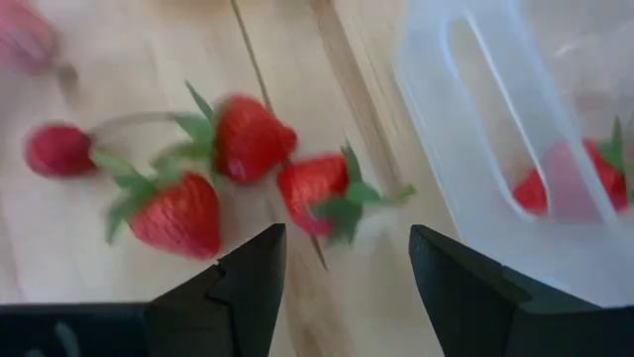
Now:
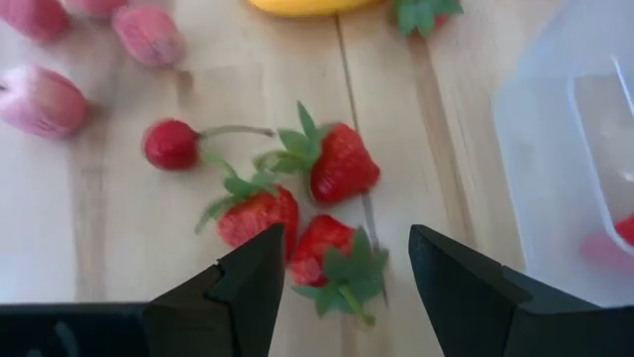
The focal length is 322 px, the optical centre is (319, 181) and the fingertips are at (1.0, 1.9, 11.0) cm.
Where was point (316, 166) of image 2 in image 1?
[222, 146]
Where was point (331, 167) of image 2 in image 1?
[236, 143]
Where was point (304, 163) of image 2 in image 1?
[208, 146]
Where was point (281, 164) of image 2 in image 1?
[186, 148]
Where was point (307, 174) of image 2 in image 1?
[214, 156]
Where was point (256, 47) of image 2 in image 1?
[140, 23]
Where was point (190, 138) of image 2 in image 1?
[80, 139]
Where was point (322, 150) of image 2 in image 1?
[223, 126]
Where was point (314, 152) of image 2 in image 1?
[214, 130]
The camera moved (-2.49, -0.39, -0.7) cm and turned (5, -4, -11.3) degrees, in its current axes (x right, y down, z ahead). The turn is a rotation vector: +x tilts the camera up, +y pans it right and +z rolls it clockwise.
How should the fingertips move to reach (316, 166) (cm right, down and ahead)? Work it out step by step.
In image 1: (222, 146)
Lens distortion: small
Corrected for the turn = (222, 146) rotated by (-5, 4, 11.3) degrees = (252, 159)
Disparity in x = 252 - 316 = -64 px
Pixels from centre = 252 - 319 = -67 px
Depth = (focal length * move right - pixels from centre * move ahead) / disparity = (322 * (-2.49) - (-67) * (-0.7)) / (-64) = (-801.78 - 46.9) / (-64) = -848.68 / (-64) = 13.3 cm
Right of the camera = (x - centre x) * depth / focal length = (316 - 319) * 13.3 / 322 = -0.1 cm
Down from the camera = (y - centre y) * depth / focal length = (166 - 181) * 13.3 / 322 = -0.6 cm
From the fingertips = (right, down, depth) - fingertips = (-0.1, -0.6, 13.3) - (1.0, 1.9, 11.0) = (-1.1, -2.5, 2.3) cm
Is that point where the fingertips would close? no
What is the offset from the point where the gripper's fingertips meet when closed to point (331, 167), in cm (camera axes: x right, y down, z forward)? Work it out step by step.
In image 1: (236, 143)
Lens distortion: small
Corrected for the turn = (236, 143) rotated by (-5, 4, 11.3) degrees = (266, 158)
Disparity in x = 266 - 331 = -65 px
Pixels from centre = 266 - 319 = -53 px
Depth = (focal length * move right - pixels from centre * move ahead) / disparity = (322 * (-2.49) - (-53) * (-0.7)) / (-65) = (-801.78 - 37.1) / (-65) = -838.88 / (-65) = 12.9 cm
Right of the camera = (x - centre x) * depth / focal length = (331 - 319) * 12.9 / 322 = 0.5 cm
Down from the camera = (y - centre y) * depth / focal length = (167 - 181) * 12.9 / 322 = -0.6 cm
From the fingertips = (right, down, depth) - fingertips = (0.5, -0.6, 12.9) - (1.0, 1.9, 11.0) = (-0.5, -2.5, 1.9) cm
Is that point where the fingertips would close? no
